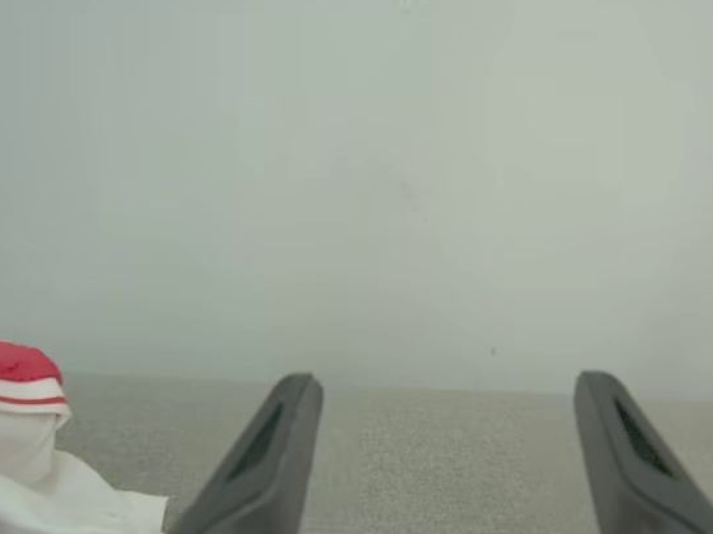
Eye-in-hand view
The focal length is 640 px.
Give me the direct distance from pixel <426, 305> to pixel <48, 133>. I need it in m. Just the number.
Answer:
0.372
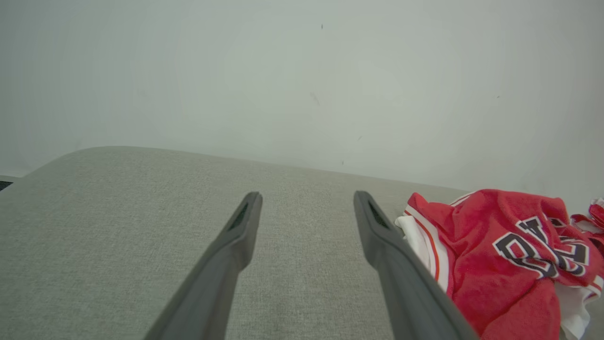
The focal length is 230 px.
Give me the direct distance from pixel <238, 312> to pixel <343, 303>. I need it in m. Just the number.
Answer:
0.087
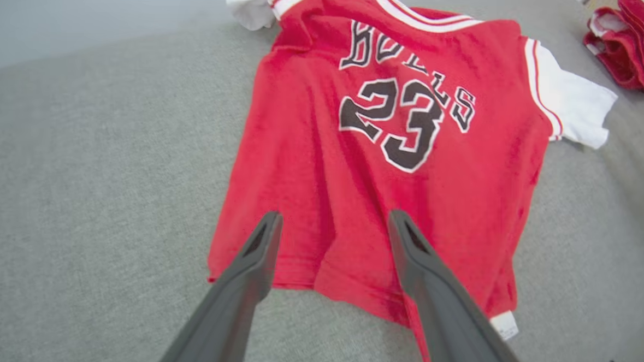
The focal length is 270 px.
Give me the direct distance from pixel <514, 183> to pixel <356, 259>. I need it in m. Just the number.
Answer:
0.142
